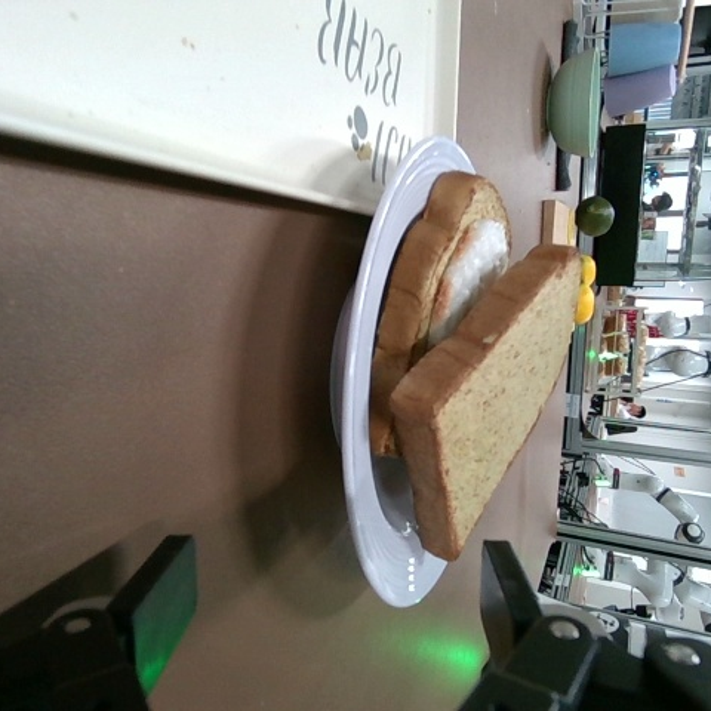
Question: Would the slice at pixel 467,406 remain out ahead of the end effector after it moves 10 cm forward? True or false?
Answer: False.

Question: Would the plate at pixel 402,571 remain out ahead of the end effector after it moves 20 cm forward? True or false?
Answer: False.

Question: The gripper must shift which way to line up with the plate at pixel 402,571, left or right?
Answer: I'd say right.

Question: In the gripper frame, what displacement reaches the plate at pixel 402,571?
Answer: Shift 2.2 cm right, 3.8 cm down and 8.7 cm forward.

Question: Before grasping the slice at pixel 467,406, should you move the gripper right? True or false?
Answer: True.

